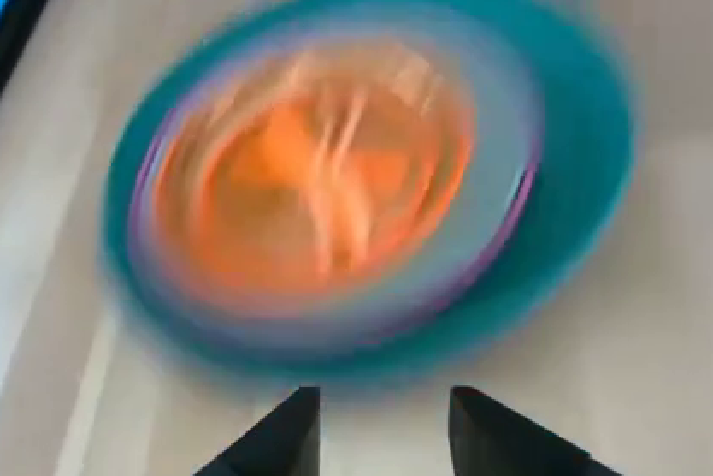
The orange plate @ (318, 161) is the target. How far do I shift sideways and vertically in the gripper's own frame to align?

1.7 centimetres left and 3.1 centimetres up

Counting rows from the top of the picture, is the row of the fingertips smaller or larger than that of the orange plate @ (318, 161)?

larger

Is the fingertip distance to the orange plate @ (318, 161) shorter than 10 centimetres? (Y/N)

N

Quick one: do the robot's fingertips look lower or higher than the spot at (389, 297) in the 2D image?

lower

